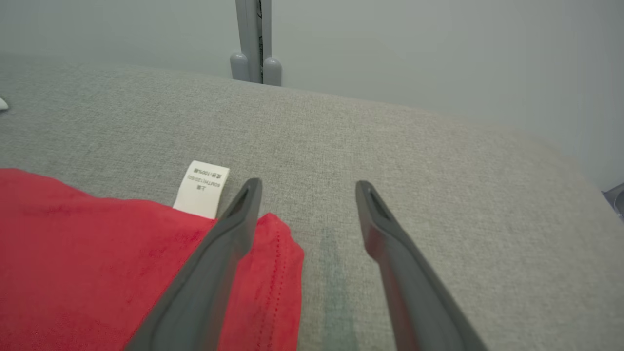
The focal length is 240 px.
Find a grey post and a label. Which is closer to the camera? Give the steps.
Grey post: pixel (253, 44), depth ≈ 47.7 cm
Label: pixel (202, 189), depth ≈ 13.8 cm
Comparison: 13.8 < 47.7
Answer: label
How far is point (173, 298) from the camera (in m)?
0.056
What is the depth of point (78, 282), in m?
0.107
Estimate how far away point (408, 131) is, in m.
0.228
